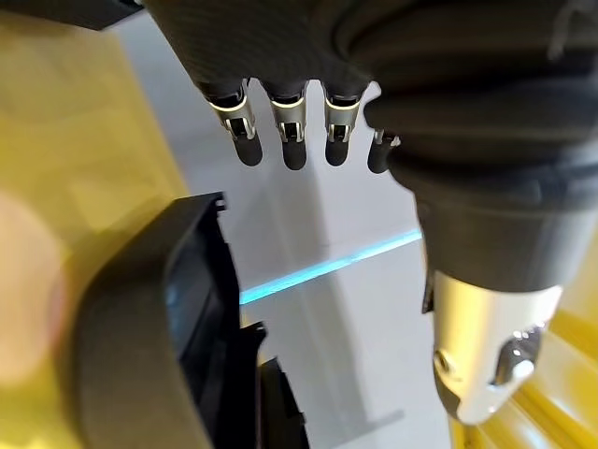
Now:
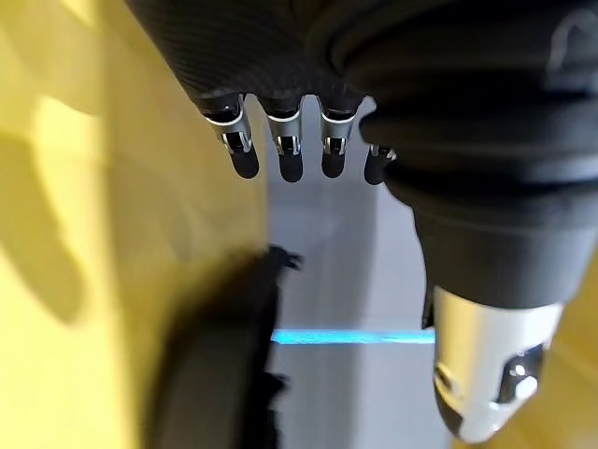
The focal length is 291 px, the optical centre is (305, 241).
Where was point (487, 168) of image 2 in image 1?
on the gripper
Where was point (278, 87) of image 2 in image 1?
on the gripper
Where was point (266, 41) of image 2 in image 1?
on the gripper
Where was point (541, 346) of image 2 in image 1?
on the gripper
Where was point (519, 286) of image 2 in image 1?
on the gripper
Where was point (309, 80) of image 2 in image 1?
on the gripper
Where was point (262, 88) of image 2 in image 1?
on the gripper
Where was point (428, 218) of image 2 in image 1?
on the gripper
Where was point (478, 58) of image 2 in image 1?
on the gripper
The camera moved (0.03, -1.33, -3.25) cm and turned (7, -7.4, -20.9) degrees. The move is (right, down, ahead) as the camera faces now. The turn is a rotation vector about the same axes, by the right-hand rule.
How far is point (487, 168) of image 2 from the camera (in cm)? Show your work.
Same point in image 1: it moves with the camera, so can't triangulate
Depth ≈ 5.2 cm
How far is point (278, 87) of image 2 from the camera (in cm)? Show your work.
Same point in image 1: it moves with the camera, so can't triangulate
Depth ≈ 8.3 cm
